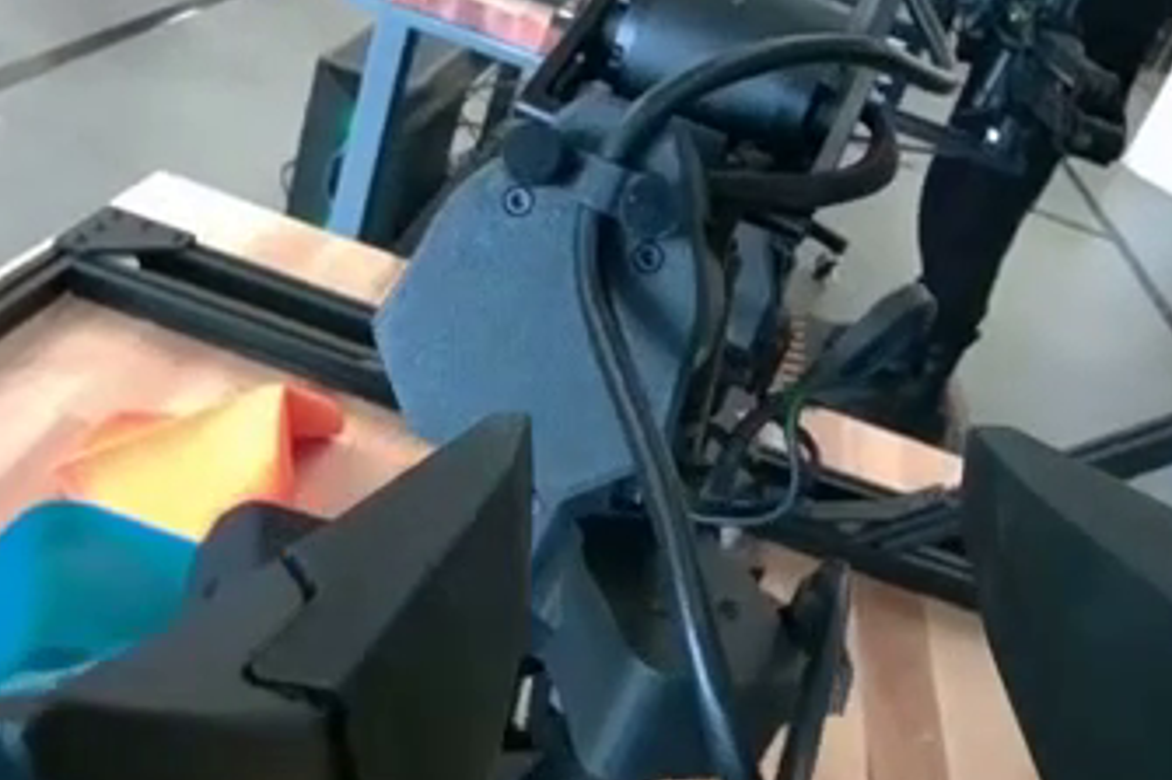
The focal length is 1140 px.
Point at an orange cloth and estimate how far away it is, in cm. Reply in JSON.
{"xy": [166, 470], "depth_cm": 49.0}
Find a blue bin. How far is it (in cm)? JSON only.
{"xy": [64, 596], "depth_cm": 44.1}
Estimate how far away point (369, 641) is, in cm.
6.4
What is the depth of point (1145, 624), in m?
0.074
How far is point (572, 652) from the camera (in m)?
0.245
